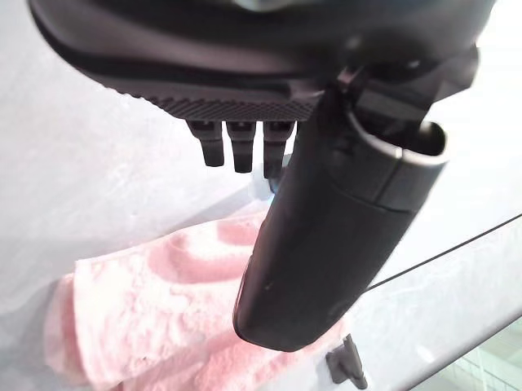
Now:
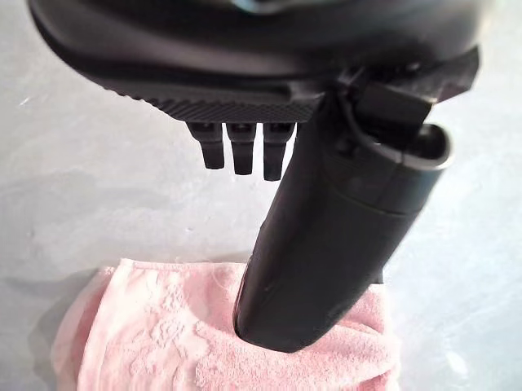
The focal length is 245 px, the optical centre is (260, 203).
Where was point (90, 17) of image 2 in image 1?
on the gripper
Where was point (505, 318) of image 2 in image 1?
[480, 373]
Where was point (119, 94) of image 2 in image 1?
on the gripper
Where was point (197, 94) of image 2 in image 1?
on the gripper
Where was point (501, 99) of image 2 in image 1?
out of view
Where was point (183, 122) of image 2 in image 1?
on the gripper
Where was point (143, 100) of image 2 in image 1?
on the gripper
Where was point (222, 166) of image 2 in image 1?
on the gripper
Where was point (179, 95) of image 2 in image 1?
on the gripper
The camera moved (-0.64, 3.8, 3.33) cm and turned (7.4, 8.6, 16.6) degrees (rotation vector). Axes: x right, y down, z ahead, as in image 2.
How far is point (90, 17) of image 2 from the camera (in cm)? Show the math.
Match in image 1: it moves with the camera, so can't triangulate
Depth ≈ 3.9 cm
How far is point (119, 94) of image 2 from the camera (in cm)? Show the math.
Match in image 1: it moves with the camera, so can't triangulate
Depth ≈ 4.3 cm
